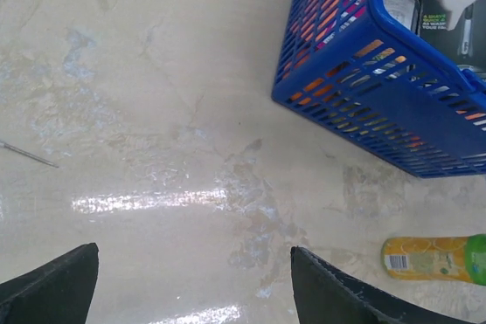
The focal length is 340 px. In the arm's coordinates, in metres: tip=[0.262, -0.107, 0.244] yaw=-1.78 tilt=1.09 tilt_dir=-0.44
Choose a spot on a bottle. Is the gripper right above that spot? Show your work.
Bottle: pixel (425, 258)
Going straight down, the gripper lands at: (113, 258)
Gap right in the picture ≈ 0.404 m
Gap up in the picture ≈ 0.001 m
Picture right, in the arm's axes = (cos(yaw), sin(yaw)) = (cos(-1.78), sin(-1.78)) = (-0.208, -0.978)
Picture up, in the arm's axes = (-sin(yaw), cos(yaw)) = (0.978, -0.208)
Move = gap right × picture right + gap up × picture up = 0.404 × (-0.208, -0.978) + 0.001 × (0.978, -0.208) = (-0.083, -0.395) m
New position = tip + move = (0.262, -0.107) + (-0.083, -0.395) = (0.179, -0.502) m
Distance to move = √((-0.083)² + (-0.395)²) = 0.404 m
Lined up (within 0.02 m)? 0.404 ≥ 0.02, so no
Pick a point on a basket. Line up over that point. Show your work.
Basket: pixel (381, 96)
Going straight down, the gripper lands at: (113, 258)
Gap right in the picture ≈ 0.273 m
Gap up in the picture ≈ 0.184 m
Picture right, in the arm's axes = (cos(yaw), sin(yaw)) = (cos(-1.78), sin(-1.78)) = (-0.208, -0.978)
Picture up, in the arm's axes = (-sin(yaw), cos(yaw)) = (0.978, -0.208)
Move = gap right × picture right + gap up × picture up = 0.273 × (-0.208, -0.978) + 0.184 × (0.978, -0.208) = (0.123, -0.305) m
New position = tip + move = (0.262, -0.107) + (0.123, -0.305) = (0.385, -0.412) m
Distance to move = √(0.123² + (-0.305)²) = 0.329 m
Lined up already (within 0.02 m)? 0.329 ≥ 0.02, so no
